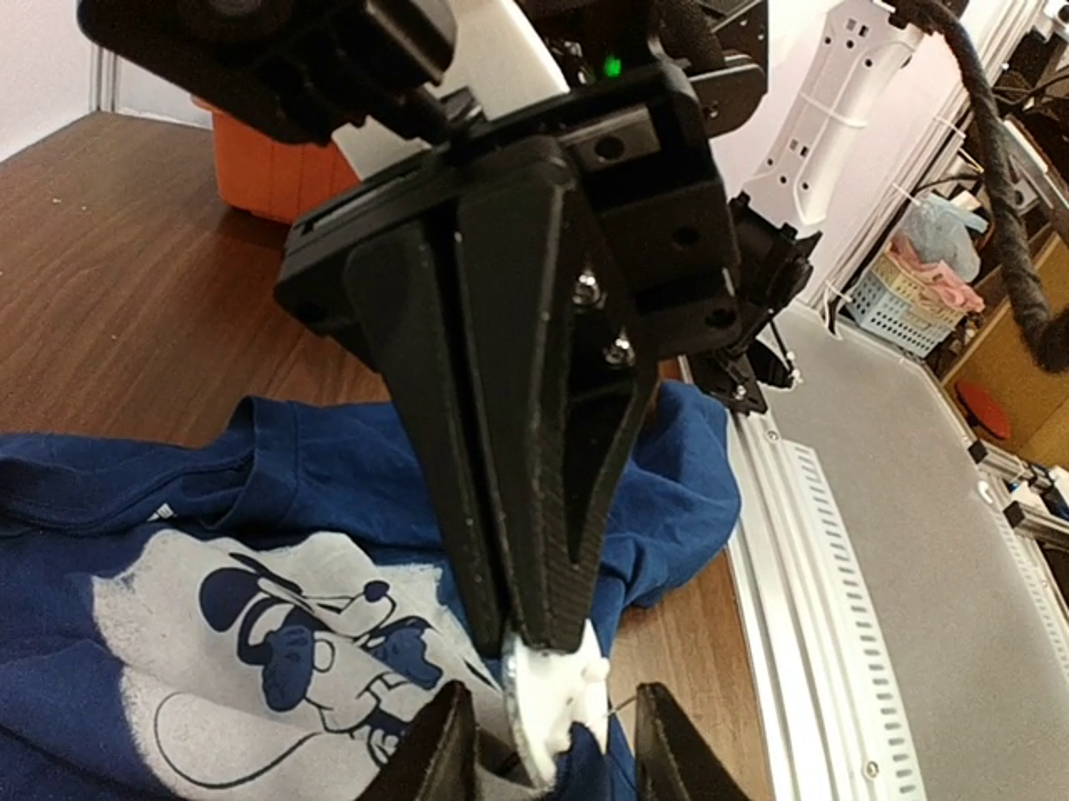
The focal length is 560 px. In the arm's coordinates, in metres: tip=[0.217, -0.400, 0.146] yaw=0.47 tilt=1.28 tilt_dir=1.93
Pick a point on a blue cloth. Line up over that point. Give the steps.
Blue cloth: at (294, 471)
Where the gripper would land: (554, 709)
Gap right in the picture ≈ -0.086 m
Gap up in the picture ≈ 0.125 m
Picture right, in the arm's axes = (cos(yaw), sin(yaw)) = (cos(0.47), sin(0.47)) = (0.892, 0.453)
Picture up, in the arm's axes = (-sin(yaw), cos(yaw)) = (-0.453, 0.892)
Move = gap right · picture right + gap up · picture up = -0.086 · (0.892, 0.453) + 0.125 · (-0.453, 0.892) = (-0.133, 0.073) m
New position = tip + move = (0.217, -0.400) + (-0.133, 0.073) = (0.084, -0.327) m
Distance to move = √((-0.133)² + 0.073²) = 0.152 m
Lined up before moving (within 0.02 m)? 0.152 ≥ 0.02, so no
